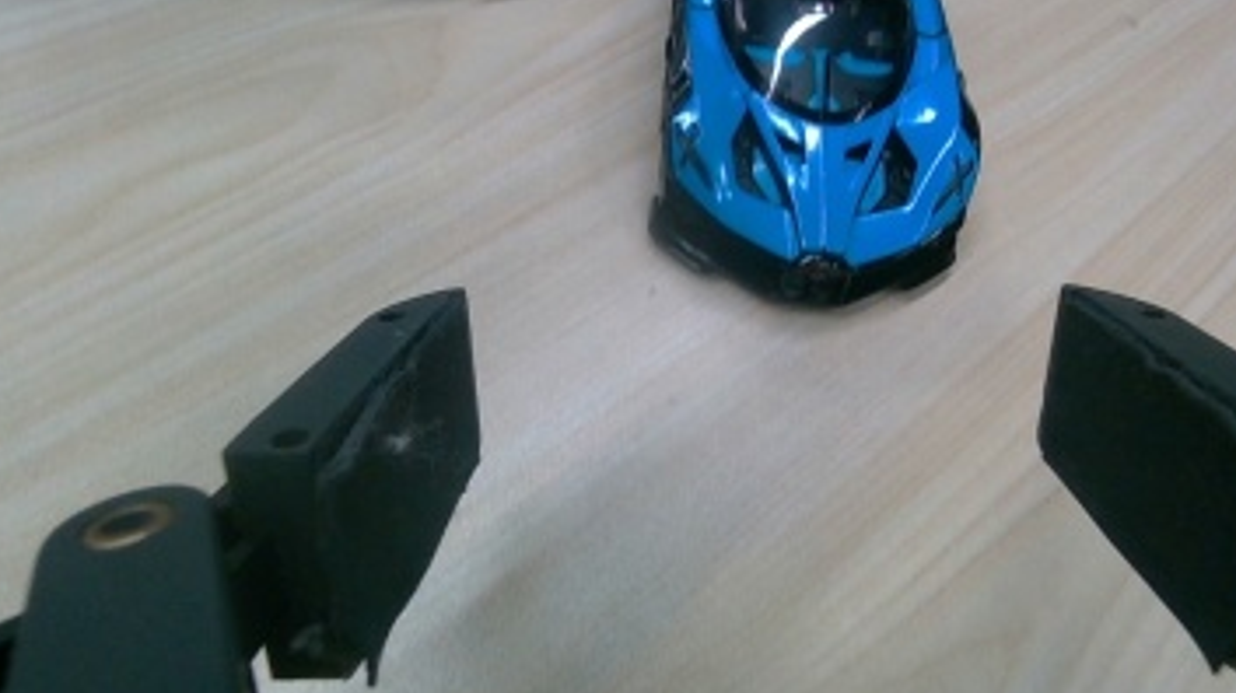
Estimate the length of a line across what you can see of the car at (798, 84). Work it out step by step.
Actual size ≈ 6.5 cm
Edges: (667, 84), (961, 84)
Size in pixels = 961 - 667 = 294 px
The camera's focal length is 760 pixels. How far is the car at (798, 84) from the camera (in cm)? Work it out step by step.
Depth = focal length · actual size / size in pixels = 760 · 6.5 / 294 = 16.8 cm
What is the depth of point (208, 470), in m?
0.129
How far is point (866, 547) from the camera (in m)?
0.137
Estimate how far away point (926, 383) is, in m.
0.155
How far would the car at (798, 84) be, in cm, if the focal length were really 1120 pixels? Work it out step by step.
Depth = focal length · actual size / size in pixels = 1120 · 6.5 / 294 = 24.8 cm
